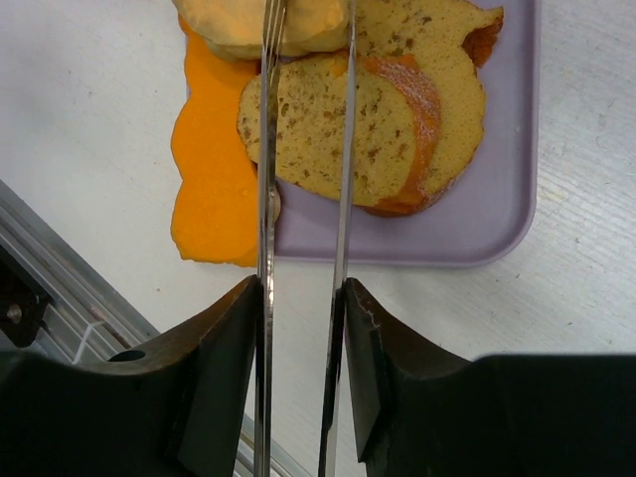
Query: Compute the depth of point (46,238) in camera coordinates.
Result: 39 cm
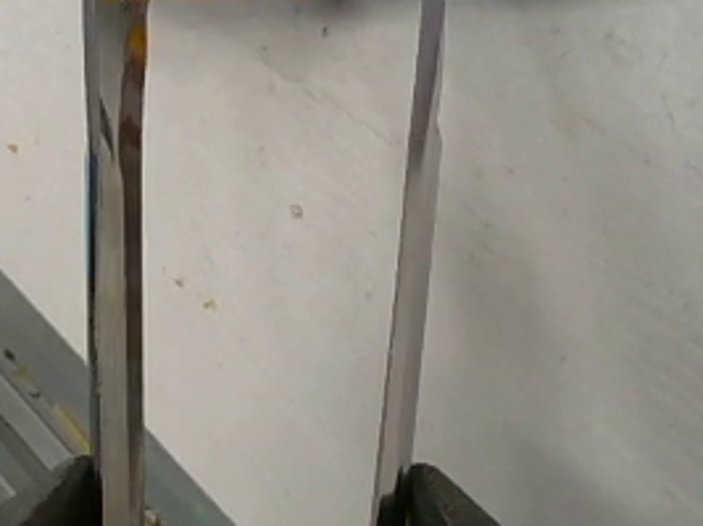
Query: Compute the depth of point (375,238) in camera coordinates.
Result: 22 cm
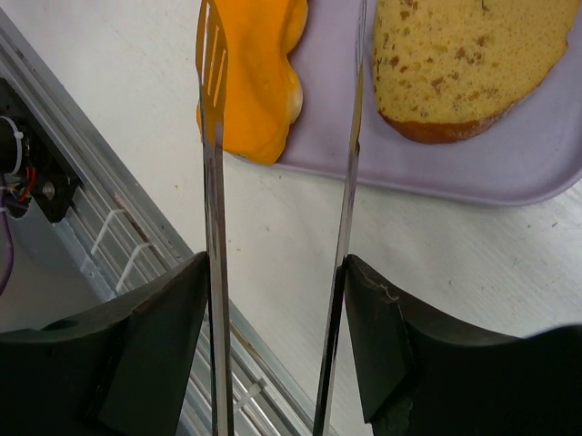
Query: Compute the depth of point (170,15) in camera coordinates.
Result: 29 cm
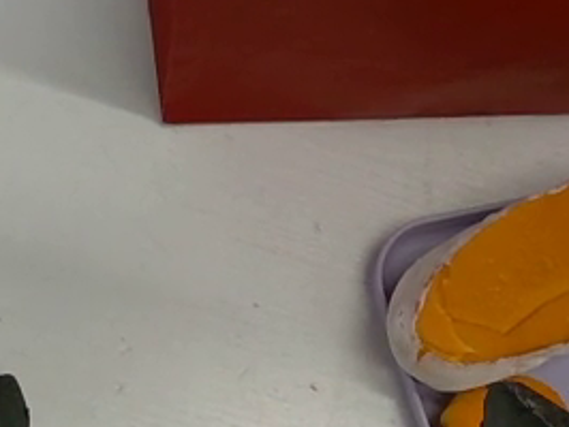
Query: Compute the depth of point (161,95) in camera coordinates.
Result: 41 cm
